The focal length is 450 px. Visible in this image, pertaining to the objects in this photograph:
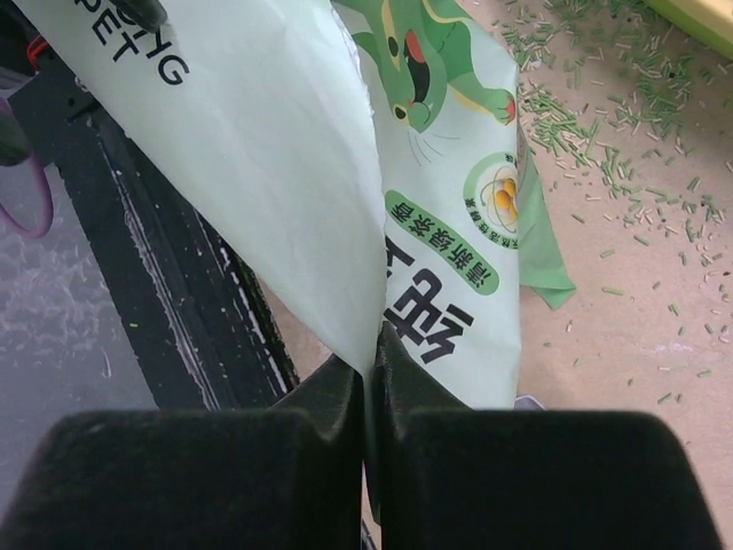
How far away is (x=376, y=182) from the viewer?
114 millimetres

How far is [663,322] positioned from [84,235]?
0.422m

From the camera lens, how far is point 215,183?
0.340 feet

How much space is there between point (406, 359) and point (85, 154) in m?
0.360

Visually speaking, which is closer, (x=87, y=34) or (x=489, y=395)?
(x=87, y=34)

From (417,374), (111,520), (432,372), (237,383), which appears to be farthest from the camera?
(237,383)

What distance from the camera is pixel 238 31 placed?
0.105 metres

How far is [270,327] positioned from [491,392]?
0.672 ft

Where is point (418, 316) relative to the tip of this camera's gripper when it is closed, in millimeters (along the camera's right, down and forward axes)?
(18, -3, 17)

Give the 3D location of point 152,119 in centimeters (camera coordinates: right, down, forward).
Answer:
(-5.2, -3.8, 10.5)

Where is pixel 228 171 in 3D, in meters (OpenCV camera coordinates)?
(-0.034, -0.025, 0.104)

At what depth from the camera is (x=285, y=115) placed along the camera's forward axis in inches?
4.22

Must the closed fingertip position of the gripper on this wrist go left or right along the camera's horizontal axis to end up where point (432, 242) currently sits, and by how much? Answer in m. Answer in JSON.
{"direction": "right", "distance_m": 0.023}

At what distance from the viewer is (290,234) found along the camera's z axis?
0.106 m

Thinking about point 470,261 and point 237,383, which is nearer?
point 470,261

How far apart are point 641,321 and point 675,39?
0.527 feet

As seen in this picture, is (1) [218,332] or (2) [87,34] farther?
(1) [218,332]

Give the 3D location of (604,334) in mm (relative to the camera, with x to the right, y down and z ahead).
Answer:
(141, 32, 273)

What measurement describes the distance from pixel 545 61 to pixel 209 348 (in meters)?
0.303

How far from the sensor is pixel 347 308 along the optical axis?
11.0 cm

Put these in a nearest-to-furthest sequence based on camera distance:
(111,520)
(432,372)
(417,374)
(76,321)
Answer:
1. (111,520)
2. (417,374)
3. (432,372)
4. (76,321)

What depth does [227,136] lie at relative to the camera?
0.104m

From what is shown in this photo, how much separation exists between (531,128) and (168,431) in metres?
0.283

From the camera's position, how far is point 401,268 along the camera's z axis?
17.1 centimetres

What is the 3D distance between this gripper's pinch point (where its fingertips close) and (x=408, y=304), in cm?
2.4

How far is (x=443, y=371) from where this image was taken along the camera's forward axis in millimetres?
163

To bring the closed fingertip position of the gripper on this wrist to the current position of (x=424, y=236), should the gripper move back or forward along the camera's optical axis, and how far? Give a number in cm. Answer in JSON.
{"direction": "forward", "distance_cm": 2.4}
